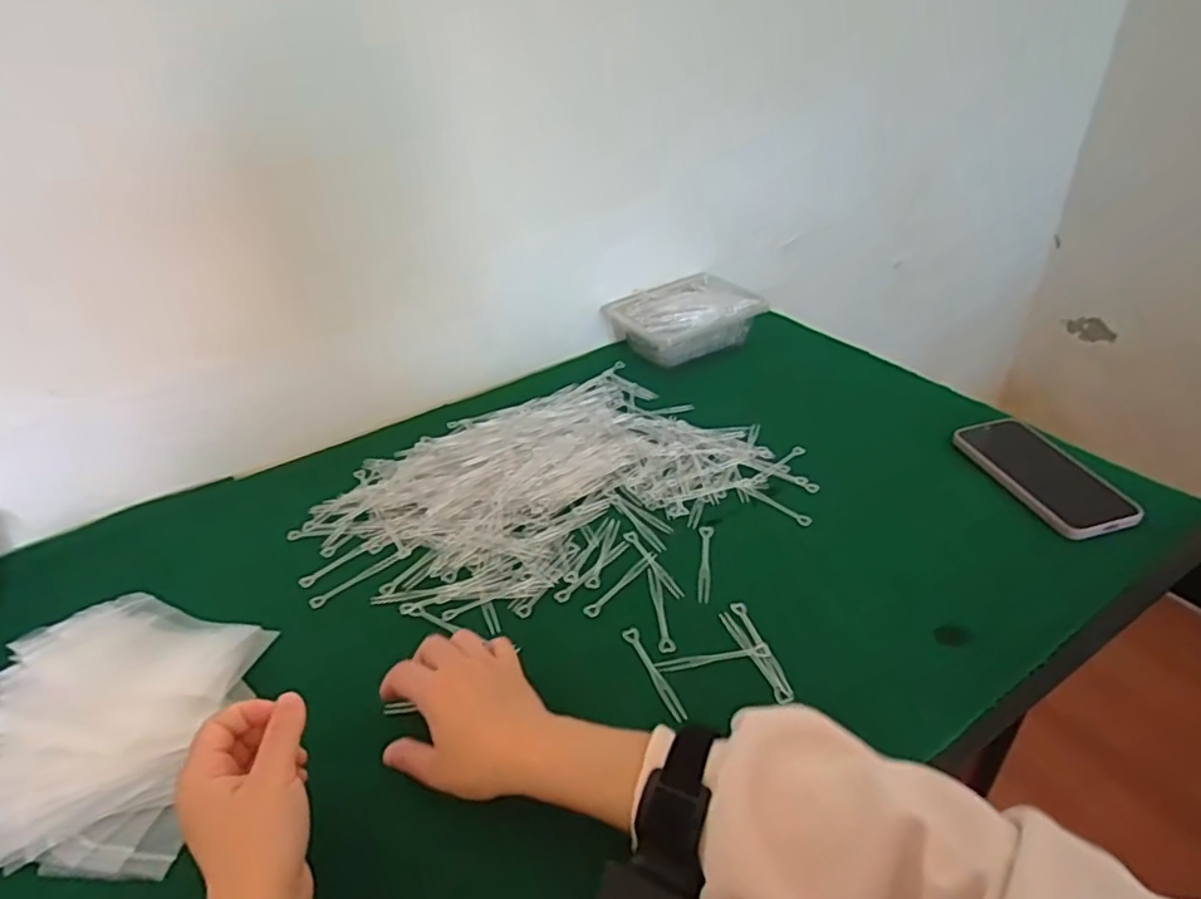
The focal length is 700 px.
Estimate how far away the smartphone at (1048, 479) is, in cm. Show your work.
Opposite edges: (969, 426), (1116, 532)
Actual size across the view ≈ 17.1 cm
Apparent size = √((1116 - 969)² + (532 - 426)²) = 181 px
Distance = focal length × actual size / apparent size = 700 × 17.1 / 181 = 66.1 cm
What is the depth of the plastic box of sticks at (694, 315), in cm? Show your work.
Opposite edges: (619, 339), (754, 293)
Actual size across the view ≈ 18.4 cm
Apparent size = √((754 - 619)² + (339 - 293)²) = 143 px
Distance = focal length × actual size / apparent size = 700 × 18.4 / 143 = 90.1 cm
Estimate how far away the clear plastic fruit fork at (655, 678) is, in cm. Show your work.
Opposite edges: (627, 629), (684, 721)
Actual size across the view ≈ 8.0 cm
Apparent size = √((684 - 627)² + (721 - 629)²) = 108 px
Distance = focal length × actual size / apparent size = 700 × 8.0 / 108 = 51.9 cm
